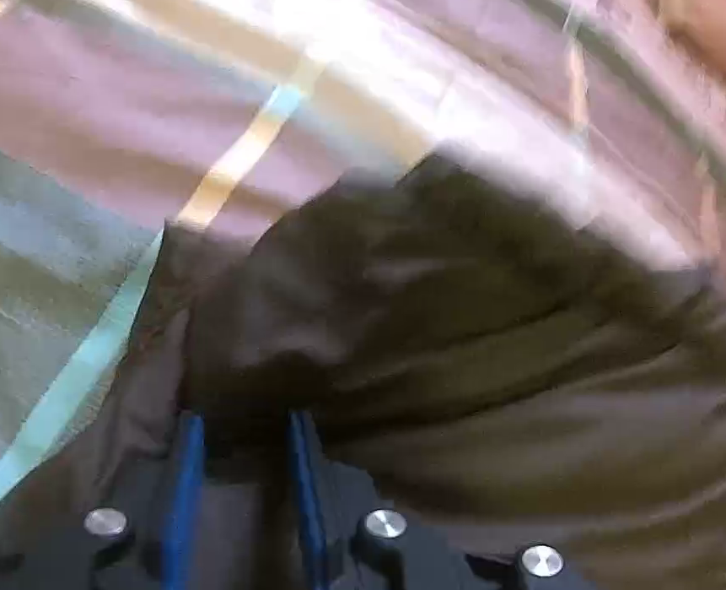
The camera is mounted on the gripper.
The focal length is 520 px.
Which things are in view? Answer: Dark fabric, a striped cloth, gripper jaws
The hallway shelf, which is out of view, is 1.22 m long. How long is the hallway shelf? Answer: The hallway shelf is 1.22 m long.
The surface at (13,197) or the point at pixel (542,381): which one is farther away from the camera? Answer: the surface at (13,197)
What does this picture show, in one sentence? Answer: A gripper's dark jaws with blue inner faces reach toward a crumpled dark brown fabric lying on a striped, multicoloured cloth.
What distance separates the point at pixel (542,381) from the surface at (287,192)? Answer: 166mm
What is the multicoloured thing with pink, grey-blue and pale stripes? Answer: It is a striped cloth, spread out like a bed cover.
